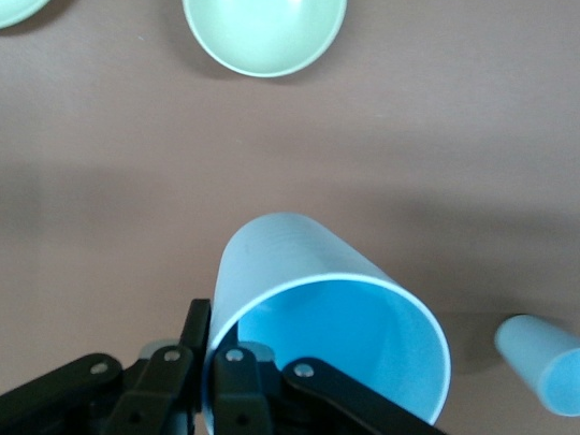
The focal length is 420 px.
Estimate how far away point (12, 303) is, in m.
0.442
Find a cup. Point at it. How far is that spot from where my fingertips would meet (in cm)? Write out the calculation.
Where the fingertips would meet: at (213, 339), depth ≈ 16.4 cm
Cup: at (302, 294), depth ≈ 20.7 cm
Ahead = object depth - fingertip depth = 20.7 - 16.4 = 4.3 cm
Right of the fingertips ≈ 4.2 cm
Down from the fingertips ≈ -0.6 cm
Distance = √(ahead² + right² + down²) = √(4.3² + 4.2² + (-0.6)²) = 6.0 cm
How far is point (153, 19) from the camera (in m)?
0.392
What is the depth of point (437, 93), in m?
0.422
